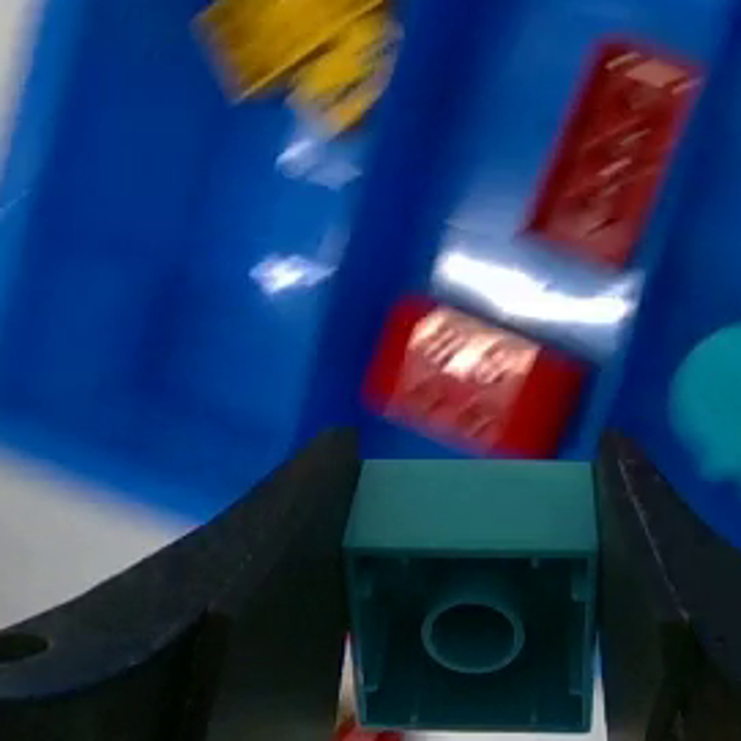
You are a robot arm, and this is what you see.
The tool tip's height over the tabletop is 20 centimetres.
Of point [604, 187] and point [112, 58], point [112, 58] is higher.
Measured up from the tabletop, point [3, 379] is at 8 centimetres.
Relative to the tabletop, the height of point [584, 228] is 3 centimetres.
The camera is 34 centimetres above the tabletop.
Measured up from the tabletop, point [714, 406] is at 4 centimetres.
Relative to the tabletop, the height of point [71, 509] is 0 centimetres.
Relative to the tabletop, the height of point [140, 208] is 3 centimetres.
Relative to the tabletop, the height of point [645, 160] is 3 centimetres.
